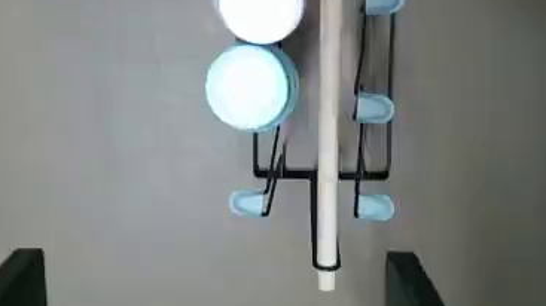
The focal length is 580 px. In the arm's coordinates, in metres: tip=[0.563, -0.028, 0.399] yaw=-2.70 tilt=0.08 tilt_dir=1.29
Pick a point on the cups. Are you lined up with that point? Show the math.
Cups: at (250, 89)
Where the gripper would land: (263, 80)
Offset right in the image: about -0.009 m
Offset up in the image: about -0.007 m
Image right, in the arm's axes = (cos(yaw), sin(yaw)) = (cos(-2.70), sin(-2.70)) = (-0.904, -0.427)
Image up, in the arm's axes = (-sin(yaw), cos(yaw)) = (0.427, -0.904)
Move = offset right * image right + offset up * image up = -0.009 * (-0.904, -0.427) + (-0.007) * (0.427, -0.904) = (0.005, 0.010) m
Target = tip + move = (0.563, -0.028) + (0.005, 0.010) = (0.568, -0.018) m
Distance to move = sqrt(0.005^2 + 0.010^2) = 0.011 m
Lined up (within 0.02 m)? 0.011 < 0.02, so yes
